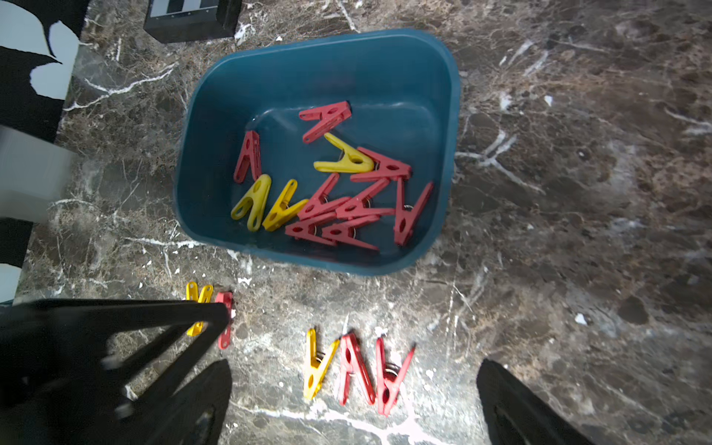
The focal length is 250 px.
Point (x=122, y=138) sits 0.385m from the camera.
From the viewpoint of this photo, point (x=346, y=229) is 0.230m away.
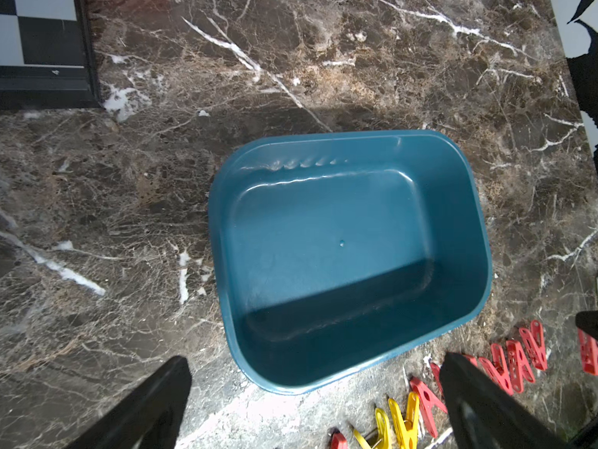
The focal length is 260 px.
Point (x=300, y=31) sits 0.278m from the camera.
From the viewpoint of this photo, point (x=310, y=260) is 0.249m away.
